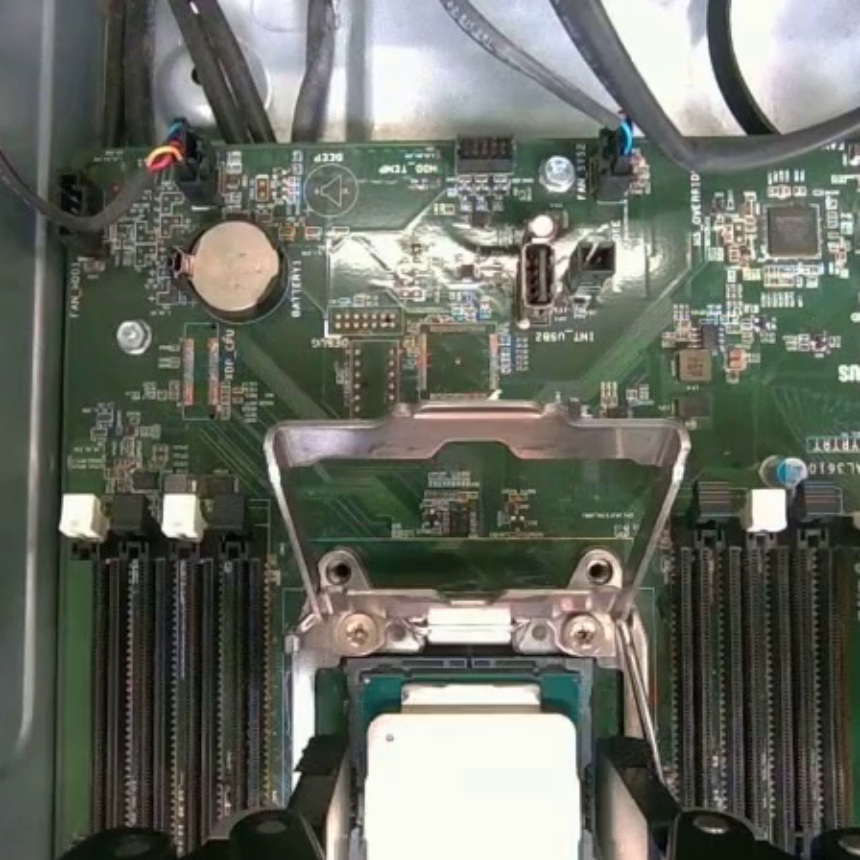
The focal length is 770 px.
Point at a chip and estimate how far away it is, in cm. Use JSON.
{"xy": [791, 231], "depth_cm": 16.6}
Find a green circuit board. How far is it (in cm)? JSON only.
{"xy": [741, 325], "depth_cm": 16.6}
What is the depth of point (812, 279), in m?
0.17
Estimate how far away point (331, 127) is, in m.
0.19
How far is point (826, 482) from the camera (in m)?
0.15
